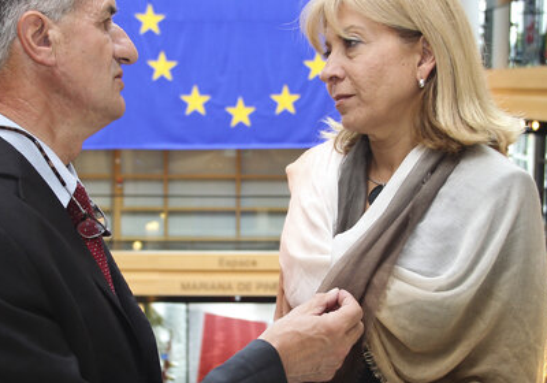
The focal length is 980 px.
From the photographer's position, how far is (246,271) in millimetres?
13010

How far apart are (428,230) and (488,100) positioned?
30 cm

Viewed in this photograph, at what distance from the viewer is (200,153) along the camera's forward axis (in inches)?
603

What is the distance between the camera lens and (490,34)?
13146 mm

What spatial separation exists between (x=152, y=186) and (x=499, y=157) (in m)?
13.1

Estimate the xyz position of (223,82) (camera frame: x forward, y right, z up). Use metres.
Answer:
(9.51, -0.49, 1.05)

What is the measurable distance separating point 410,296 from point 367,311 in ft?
0.25

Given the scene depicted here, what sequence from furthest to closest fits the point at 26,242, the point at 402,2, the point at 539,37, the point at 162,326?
the point at 162,326 > the point at 539,37 > the point at 402,2 > the point at 26,242

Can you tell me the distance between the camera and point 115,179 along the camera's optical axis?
1454cm

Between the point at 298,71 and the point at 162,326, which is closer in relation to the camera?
the point at 298,71

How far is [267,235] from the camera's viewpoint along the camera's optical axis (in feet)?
45.5

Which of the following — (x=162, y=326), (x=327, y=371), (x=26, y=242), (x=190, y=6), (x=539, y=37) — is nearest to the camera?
(x=26, y=242)

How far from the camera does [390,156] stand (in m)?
1.86

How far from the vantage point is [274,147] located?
9.70m

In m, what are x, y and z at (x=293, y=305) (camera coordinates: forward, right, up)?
(1.78, 0.04, -0.21)

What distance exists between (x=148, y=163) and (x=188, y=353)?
3.11 m

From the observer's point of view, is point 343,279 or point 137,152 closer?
point 343,279

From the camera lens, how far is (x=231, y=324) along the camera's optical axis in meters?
13.9

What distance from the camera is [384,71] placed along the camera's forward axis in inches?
69.4

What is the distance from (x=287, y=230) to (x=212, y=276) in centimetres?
1143

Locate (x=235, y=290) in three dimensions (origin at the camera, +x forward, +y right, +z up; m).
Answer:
(13.03, -0.50, -1.33)

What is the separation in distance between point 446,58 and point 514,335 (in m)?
0.50
